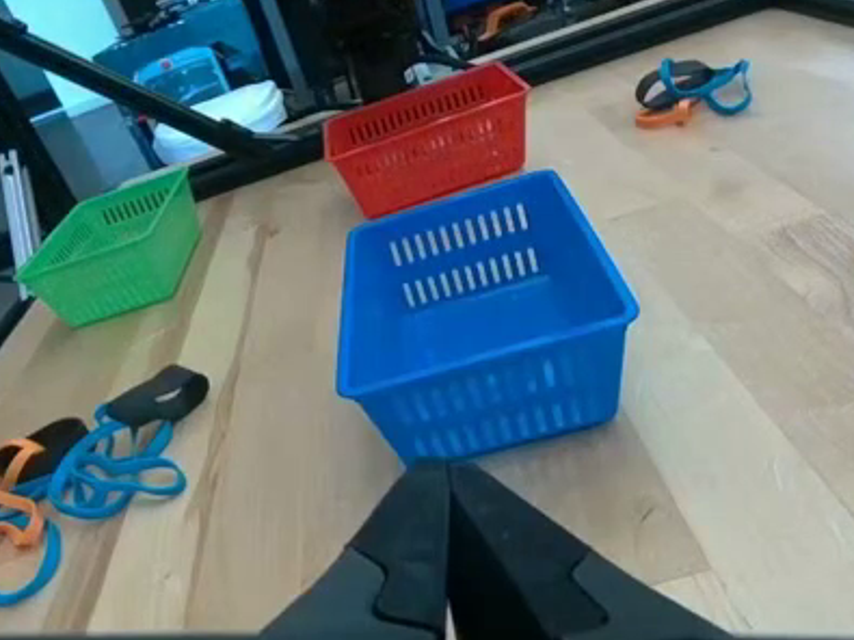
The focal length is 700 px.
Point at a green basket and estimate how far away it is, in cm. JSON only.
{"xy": [109, 262], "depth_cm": 50.6}
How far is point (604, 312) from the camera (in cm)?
28.0
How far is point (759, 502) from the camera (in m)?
0.235
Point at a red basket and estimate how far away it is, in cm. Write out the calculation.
Pixel: (427, 143)
Edges: (338, 171), (525, 109)
Apparent size = √((525 - 338)² + (171 - 109)²) = 197 px
Actual size ≈ 13.8 cm
Depth = focal length · actual size / apparent size = 700 · 13.8 / 197 = 49.0 cm
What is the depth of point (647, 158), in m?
0.470
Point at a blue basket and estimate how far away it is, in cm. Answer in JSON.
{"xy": [489, 303], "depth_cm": 38.2}
